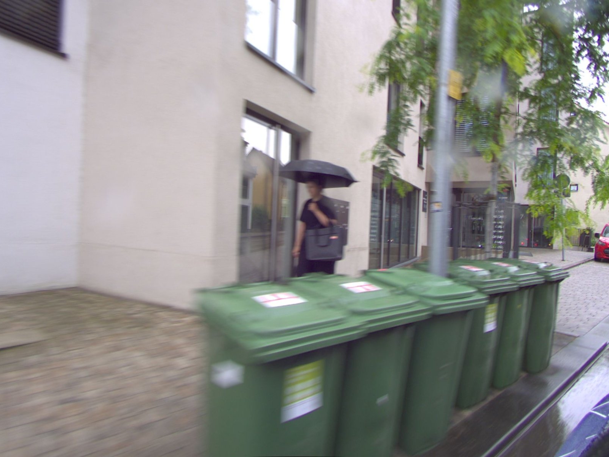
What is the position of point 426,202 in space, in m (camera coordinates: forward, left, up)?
(14.98, -4.82, 0.98)

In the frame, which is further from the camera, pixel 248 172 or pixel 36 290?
pixel 248 172

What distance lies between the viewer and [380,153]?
16.8 feet

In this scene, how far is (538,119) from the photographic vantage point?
16.5 ft

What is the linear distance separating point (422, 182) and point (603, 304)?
766cm

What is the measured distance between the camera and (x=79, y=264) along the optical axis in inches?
239

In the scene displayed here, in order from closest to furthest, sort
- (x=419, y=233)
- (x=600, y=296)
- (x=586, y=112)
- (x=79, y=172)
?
(x=586, y=112)
(x=79, y=172)
(x=600, y=296)
(x=419, y=233)

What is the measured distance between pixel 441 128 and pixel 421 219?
1201 centimetres

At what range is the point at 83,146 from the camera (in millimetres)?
6039

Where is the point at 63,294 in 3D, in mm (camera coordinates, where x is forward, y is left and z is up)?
(5505, 3534, -924)

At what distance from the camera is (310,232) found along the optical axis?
15.2 ft

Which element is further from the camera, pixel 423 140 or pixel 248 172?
pixel 248 172

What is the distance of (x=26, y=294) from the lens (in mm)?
5212

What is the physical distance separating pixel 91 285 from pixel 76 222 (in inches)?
40.2

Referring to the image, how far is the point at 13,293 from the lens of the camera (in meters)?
5.25

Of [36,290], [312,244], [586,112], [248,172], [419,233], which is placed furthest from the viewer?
[419,233]

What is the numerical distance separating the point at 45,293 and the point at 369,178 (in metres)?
6.91

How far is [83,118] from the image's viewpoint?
6.05 metres

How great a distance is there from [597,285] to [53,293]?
1199 centimetres

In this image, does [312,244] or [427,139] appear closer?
[312,244]

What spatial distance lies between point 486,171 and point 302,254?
37.7 feet

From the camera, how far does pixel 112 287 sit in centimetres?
561

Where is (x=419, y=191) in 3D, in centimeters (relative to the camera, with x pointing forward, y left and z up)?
(1449, -441, 136)
